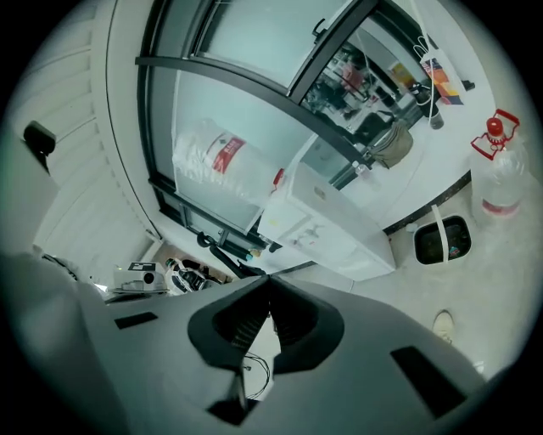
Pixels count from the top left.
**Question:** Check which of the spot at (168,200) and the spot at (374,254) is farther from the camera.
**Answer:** The spot at (168,200)

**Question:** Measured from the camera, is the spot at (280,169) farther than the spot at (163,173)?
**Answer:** Nope

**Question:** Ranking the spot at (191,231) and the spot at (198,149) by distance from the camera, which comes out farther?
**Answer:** The spot at (191,231)

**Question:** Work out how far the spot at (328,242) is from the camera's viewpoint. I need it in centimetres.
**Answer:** 51.6 cm

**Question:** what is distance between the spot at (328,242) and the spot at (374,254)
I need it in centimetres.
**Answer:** 24.6 cm

